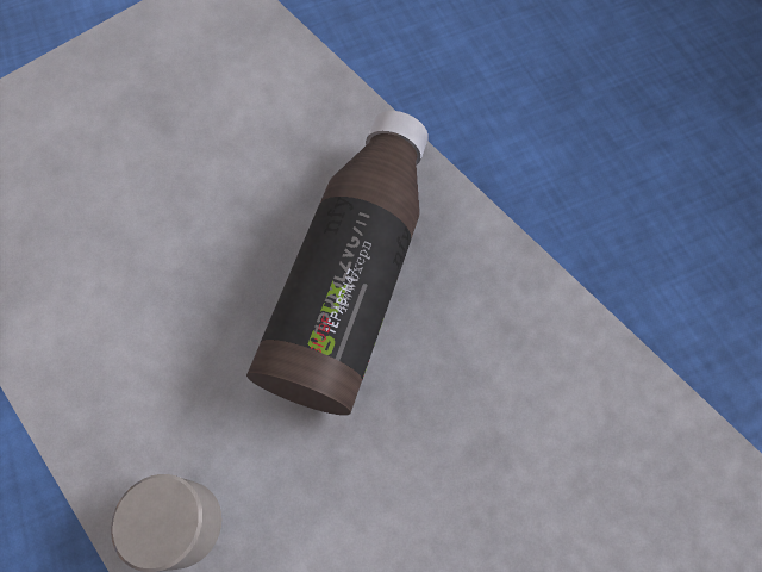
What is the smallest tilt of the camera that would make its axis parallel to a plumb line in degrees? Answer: Approximately 23 degrees.
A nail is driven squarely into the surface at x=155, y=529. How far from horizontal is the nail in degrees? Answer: Approximately 90 degrees.
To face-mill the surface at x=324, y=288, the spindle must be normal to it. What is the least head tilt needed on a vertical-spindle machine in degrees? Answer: Approximately 2 degrees.
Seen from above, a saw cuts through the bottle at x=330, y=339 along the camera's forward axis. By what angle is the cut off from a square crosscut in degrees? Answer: Approximately 72 degrees.
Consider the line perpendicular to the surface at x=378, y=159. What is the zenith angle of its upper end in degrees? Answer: Approximately 21 degrees.
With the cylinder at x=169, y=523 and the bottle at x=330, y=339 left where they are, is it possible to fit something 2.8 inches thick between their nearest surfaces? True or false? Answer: False.
